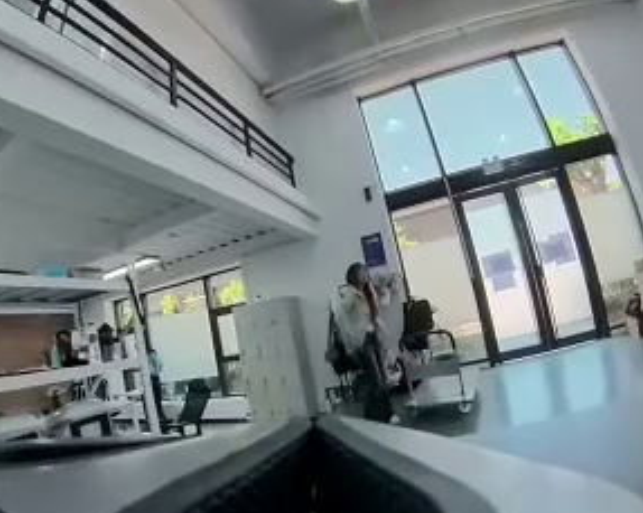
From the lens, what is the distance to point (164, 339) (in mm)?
5900

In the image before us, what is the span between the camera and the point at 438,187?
187.99 inches

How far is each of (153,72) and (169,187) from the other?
1.247 m

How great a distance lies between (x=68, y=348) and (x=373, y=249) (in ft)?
12.613

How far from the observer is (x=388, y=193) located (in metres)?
4.991

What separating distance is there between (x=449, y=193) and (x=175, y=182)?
3.769 m

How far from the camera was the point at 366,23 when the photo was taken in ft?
14.545

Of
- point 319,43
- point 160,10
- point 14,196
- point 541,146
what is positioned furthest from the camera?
point 319,43

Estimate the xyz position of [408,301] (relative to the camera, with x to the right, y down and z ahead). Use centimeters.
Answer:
(112.1, 57.7, 424.4)

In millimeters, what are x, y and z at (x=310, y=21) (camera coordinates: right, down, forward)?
(-173, -3933, 4950)

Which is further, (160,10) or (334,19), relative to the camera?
(334,19)

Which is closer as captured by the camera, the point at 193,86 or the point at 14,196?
the point at 14,196

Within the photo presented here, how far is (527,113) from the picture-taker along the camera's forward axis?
4442 mm

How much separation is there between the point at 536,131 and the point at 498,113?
2.075 feet

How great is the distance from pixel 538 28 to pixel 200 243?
6307 millimetres

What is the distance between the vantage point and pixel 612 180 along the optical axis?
396.7cm

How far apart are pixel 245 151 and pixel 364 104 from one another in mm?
2481

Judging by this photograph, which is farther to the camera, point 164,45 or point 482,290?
point 482,290

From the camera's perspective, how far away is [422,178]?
487.5 centimetres

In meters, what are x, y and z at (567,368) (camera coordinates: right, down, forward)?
(2.825, 1.290, 3.296)

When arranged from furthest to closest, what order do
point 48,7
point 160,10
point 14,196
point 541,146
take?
point 541,146 > point 160,10 > point 14,196 > point 48,7

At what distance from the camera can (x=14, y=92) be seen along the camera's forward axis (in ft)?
3.880

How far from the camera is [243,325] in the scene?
4.745 meters
